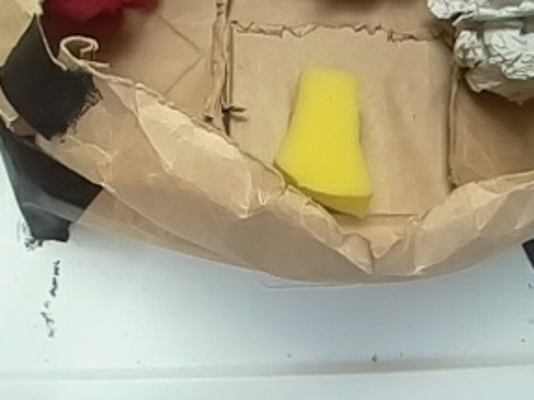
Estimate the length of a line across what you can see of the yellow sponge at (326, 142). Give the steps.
Real span ~ 3.4 cm
Edges: (281, 142), (361, 142)
Span in the image = 361 - 281 = 80 px
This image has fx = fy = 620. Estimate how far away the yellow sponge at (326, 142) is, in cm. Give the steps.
Distance from the camera = focal length * real span / span in the image = 620 * 3.4 / 80 = 26.4 cm
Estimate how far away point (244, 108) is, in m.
0.286
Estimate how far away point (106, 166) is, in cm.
18.2
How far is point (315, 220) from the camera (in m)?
0.163
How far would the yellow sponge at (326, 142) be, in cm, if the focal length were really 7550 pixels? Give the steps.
Distance from the camera = focal length * real span / span in the image = 7550 * 3.4 / 80 = 320.9 cm
